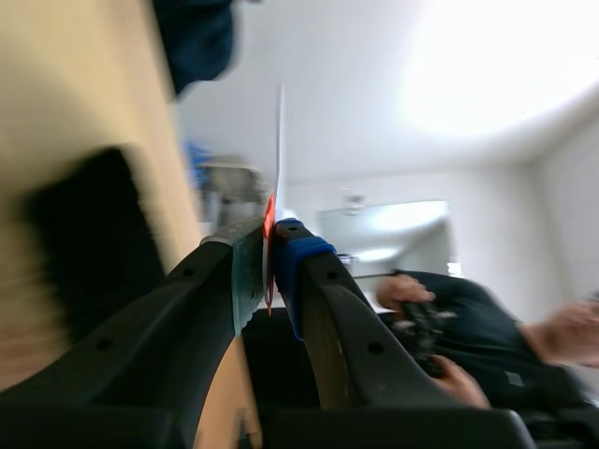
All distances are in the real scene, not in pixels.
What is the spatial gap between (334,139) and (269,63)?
67.6cm

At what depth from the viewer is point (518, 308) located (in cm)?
222.9

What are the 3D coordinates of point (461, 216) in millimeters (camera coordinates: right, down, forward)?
(1019, -38, 2379)

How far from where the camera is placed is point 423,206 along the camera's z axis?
8.024 ft

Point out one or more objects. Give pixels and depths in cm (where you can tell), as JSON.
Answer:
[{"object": "seated person", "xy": [459, 327], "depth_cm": 81.0}, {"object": "thin white paddle", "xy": [278, 151]}]

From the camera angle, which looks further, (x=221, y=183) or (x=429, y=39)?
(x=221, y=183)

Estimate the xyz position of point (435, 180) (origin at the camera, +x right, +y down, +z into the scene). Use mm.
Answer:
(868, -283, 2440)

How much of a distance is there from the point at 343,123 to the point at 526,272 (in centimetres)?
149.4

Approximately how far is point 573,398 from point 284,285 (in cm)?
83.6

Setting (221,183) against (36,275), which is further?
(221,183)

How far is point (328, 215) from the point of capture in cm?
253.1

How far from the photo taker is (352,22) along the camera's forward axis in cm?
123.9

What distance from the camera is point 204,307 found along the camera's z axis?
0.277ft

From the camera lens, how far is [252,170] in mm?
2155

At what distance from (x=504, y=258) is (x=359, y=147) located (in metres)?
1.169

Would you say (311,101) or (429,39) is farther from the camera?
(311,101)

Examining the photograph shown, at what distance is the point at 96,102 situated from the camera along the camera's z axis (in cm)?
15.8

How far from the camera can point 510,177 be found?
237.4 cm
